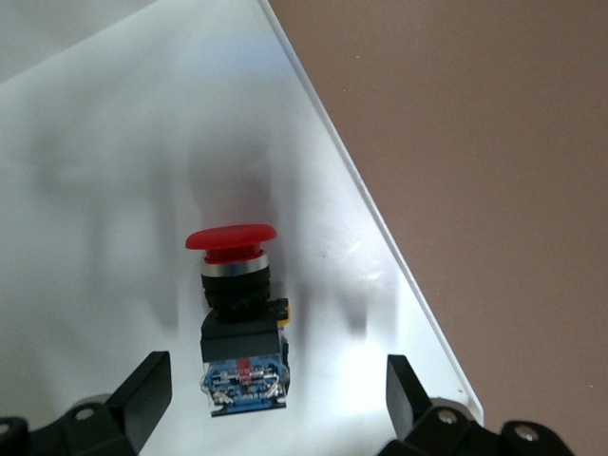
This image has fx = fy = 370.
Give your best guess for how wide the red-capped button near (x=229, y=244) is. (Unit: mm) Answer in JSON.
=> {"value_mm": 16}
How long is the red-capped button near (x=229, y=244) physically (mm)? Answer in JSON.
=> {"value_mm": 34}
